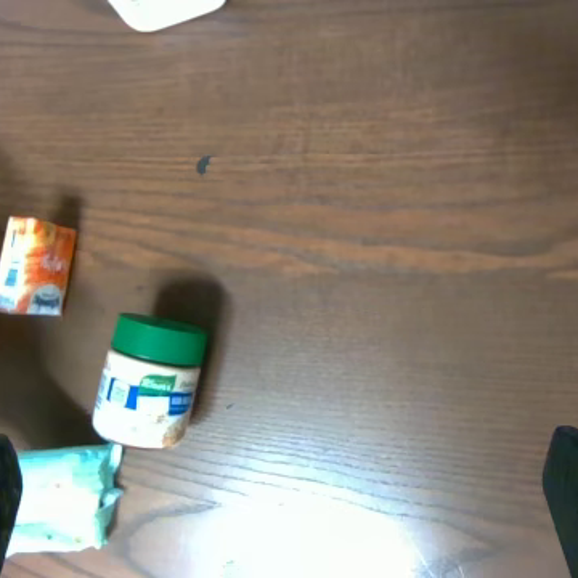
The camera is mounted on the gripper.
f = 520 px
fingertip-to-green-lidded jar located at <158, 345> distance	26.6 centimeters
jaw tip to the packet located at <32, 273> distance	36.2 centimeters
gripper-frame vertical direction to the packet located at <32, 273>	down
